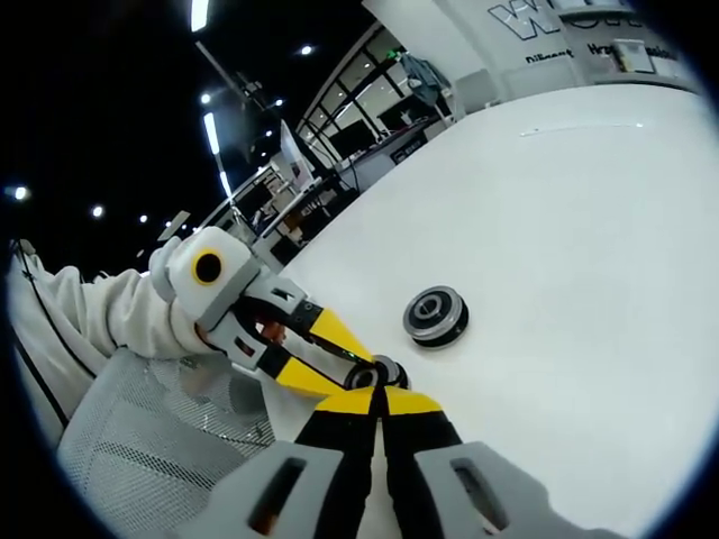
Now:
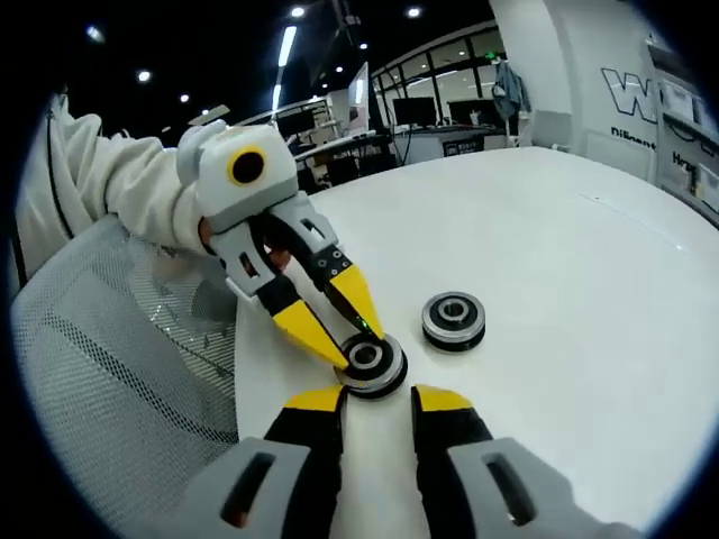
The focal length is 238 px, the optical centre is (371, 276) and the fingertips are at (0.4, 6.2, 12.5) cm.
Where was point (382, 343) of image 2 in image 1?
[375, 364]
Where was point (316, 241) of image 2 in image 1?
[288, 304]
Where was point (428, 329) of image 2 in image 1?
[413, 335]
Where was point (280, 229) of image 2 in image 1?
[261, 307]
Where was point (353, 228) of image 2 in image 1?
[331, 275]
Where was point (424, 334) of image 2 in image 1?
[413, 340]
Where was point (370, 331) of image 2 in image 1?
[359, 359]
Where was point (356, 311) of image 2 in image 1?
[341, 347]
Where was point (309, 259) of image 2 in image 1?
[288, 321]
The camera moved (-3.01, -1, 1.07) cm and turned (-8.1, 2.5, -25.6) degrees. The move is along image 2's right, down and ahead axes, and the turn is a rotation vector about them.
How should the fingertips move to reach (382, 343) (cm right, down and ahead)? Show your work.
In image 1: (375, 364)
Lens distortion: small
Without the rotation = (375, 364) rotated by (8.1, -2.5, 25.6) degrees = (335, 320)
Parallax in x = 335 - 382 = -47 px
Pixels from centre = 335 - 371 = -36 px
Depth = (focal length · move right - pixels from centre · move ahead) / parallax = (238 · (-3.01) - (-36) · 1.07) / (-47) = (-716.38 - (-38.52)) / (-47) = -677.86 / (-47) = 14.4 cm
Right of the camera ≈ 0.7 cm
Down from the camera ≈ 4.2 cm
From the fingertips = (right, down, depth) - fingertips = (0.7, 4.2, 14.4) - (0.4, 6.2, 12.5) = (0.3, -2.0, 1.9) cm
If I closed now, would that point be between the fingertips? no
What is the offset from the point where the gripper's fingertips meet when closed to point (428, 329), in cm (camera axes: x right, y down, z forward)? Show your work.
In image 1: (413, 335)
Lens distortion: small
Without the rotation = (413, 335) rotated by (8.1, -2.5, 25.6) degrees = (380, 311)
Parallax in x = 380 - 428 = -48 px
Pixels from centre = 380 - 371 = 9 px
Depth = (focal length · move right - pixels from centre · move ahead) / parallax = (238 · (-3.01) - 9 · 1.07) / (-48) = (-716.38 - 9.63) / (-48) = -726.01 / (-48) = 15.1 cm
Right of the camera ≈ 3.7 cm
Down from the camera ≈ 3.5 cm
From the fingertips = (right, down, depth) - fingertips = (3.7, 3.5, 15.1) - (0.4, 6.2, 12.5) = (3.3, -2.7, 2.6) cm
If I closed now, would that point be between the fingertips? no
